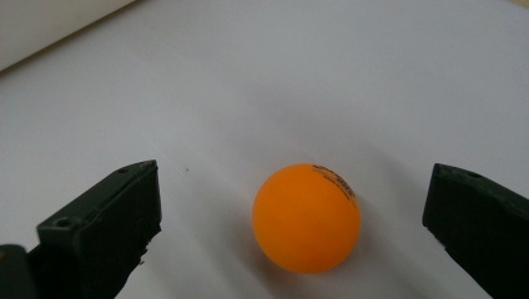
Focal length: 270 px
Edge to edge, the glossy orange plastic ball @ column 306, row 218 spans 3.8 cm.
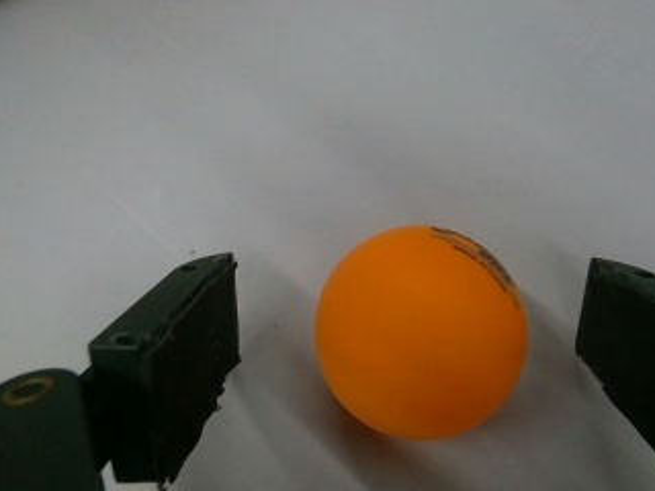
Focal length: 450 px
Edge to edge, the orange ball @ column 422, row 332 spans 3.8 cm.
